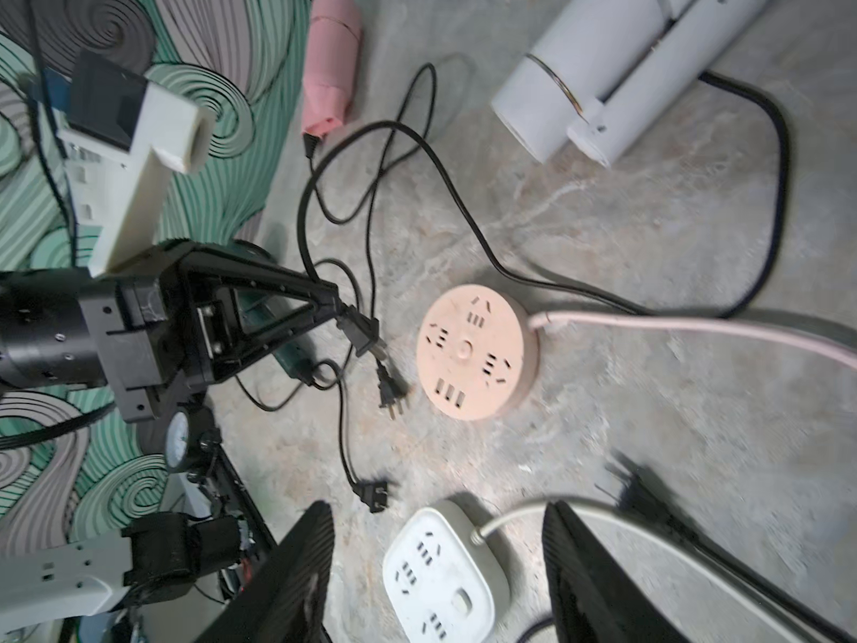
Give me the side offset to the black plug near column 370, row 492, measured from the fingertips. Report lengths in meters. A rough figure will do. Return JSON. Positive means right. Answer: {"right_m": -0.06}
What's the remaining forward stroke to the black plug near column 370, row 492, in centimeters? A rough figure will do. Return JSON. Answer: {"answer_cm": 20}
